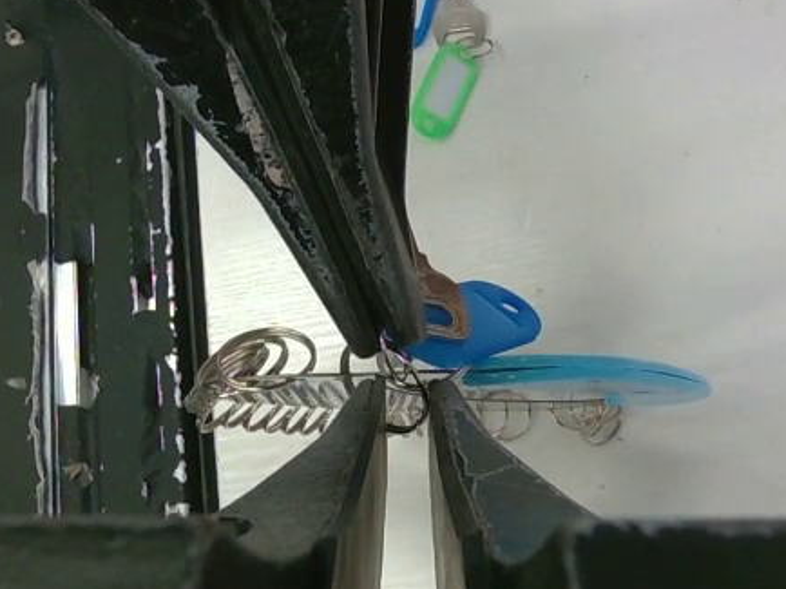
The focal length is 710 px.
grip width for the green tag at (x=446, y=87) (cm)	2.3
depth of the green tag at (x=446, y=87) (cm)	33.2
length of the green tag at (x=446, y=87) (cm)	4.8
